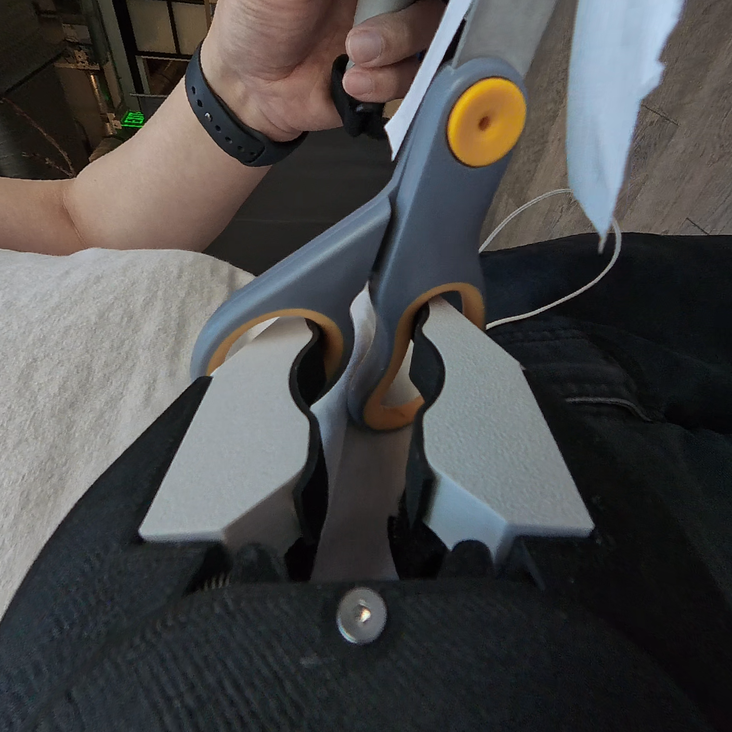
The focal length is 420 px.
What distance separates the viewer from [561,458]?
7.6 centimetres

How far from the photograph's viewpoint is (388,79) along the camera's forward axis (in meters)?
0.165

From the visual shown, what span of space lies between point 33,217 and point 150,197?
92 millimetres

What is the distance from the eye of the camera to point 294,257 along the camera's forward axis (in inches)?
4.02

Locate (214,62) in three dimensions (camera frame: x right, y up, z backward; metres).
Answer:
(-0.074, 0.150, -0.190)

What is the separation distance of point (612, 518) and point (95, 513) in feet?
0.264

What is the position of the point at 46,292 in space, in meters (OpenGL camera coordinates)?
(-0.158, 0.038, -0.206)

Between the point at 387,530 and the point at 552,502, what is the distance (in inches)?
2.88

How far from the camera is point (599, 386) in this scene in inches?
9.96

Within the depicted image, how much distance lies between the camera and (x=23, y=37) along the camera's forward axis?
242.9 cm

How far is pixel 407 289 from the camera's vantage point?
10.7 cm

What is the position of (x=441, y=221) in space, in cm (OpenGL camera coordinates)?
(1.8, 3.5, -9.5)

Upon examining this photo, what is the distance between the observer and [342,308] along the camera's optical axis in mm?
108

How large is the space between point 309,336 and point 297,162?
290.0 cm

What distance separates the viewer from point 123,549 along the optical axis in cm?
6.5

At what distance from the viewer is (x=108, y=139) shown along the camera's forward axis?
4.101 metres
